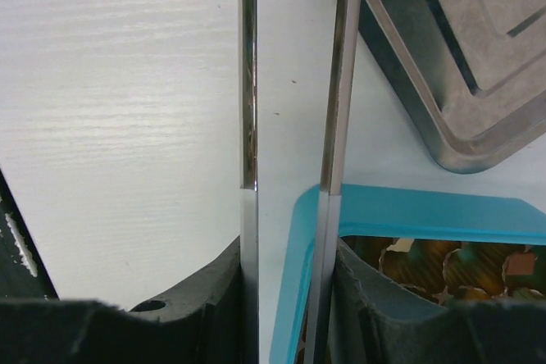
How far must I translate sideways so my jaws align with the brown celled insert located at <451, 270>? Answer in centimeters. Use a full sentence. Compared with the fingertips, the brown celled insert located at <451, 270> sits off to the side by 10.6 cm to the right.
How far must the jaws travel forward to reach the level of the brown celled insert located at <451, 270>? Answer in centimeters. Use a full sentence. Moving straight along its axis, the tool tip reaches the level of the brown celled insert located at <451, 270> after 2.8 cm.
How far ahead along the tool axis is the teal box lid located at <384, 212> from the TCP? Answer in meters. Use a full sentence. The forward offset of the teal box lid located at <384, 212> from the gripper's fingertips along the gripper's axis is 0.038 m.
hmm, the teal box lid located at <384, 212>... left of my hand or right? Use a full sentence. For alignment with the teal box lid located at <384, 212>, the direction of travel is right.
